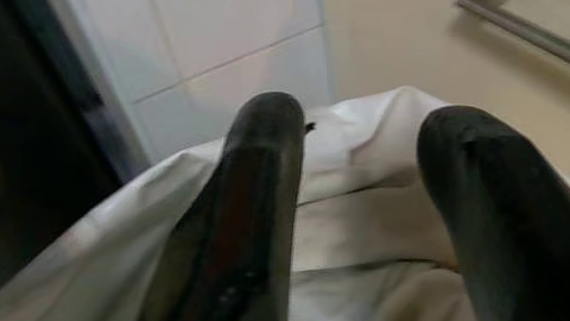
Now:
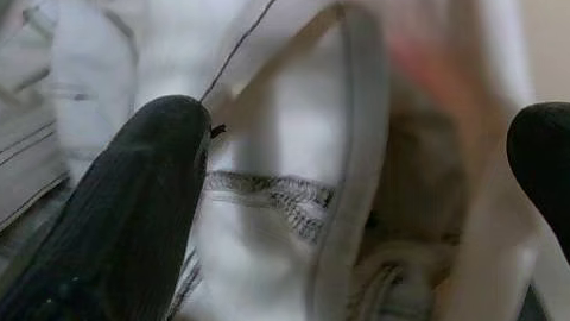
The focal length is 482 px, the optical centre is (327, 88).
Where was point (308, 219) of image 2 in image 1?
out of view
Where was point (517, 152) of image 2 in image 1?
on the gripper
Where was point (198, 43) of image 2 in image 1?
out of view
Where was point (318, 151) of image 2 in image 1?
out of view
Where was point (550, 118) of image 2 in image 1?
on the gripper
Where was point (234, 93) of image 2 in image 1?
out of view
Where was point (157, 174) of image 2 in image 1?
on the gripper
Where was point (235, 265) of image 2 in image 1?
out of view
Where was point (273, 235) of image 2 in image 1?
out of view
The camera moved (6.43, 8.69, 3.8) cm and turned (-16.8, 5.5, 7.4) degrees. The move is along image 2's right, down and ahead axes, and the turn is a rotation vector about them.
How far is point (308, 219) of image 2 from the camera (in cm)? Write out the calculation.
Match in image 1: out of view, so can't triangulate
Depth ~ 13.1 cm
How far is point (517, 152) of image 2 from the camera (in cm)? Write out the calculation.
Match in image 1: it moves with the camera, so can't triangulate
Depth ~ 9.9 cm
